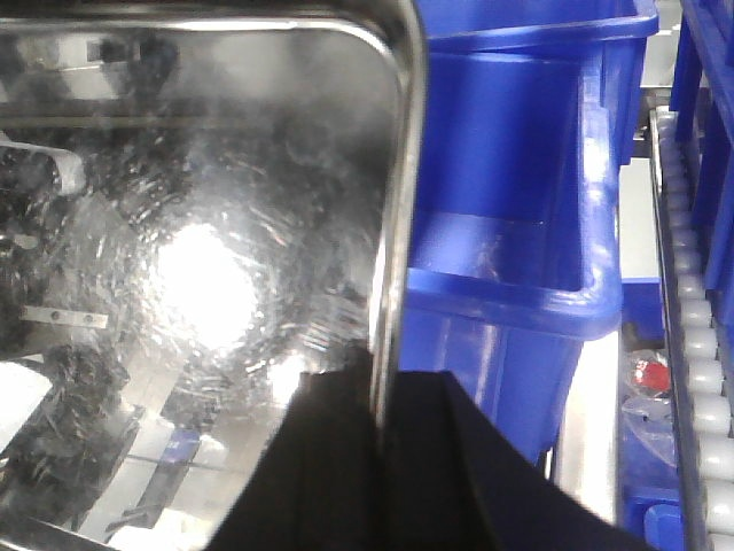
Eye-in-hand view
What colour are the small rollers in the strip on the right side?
The rollers are white.
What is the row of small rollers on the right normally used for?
Letting bins or boxes slide along
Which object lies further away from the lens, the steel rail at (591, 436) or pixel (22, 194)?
the steel rail at (591, 436)
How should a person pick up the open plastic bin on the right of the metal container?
Grip it by the rim
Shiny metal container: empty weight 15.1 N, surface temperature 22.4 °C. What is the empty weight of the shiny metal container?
15.1 N
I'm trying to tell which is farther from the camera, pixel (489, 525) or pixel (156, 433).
pixel (156, 433)
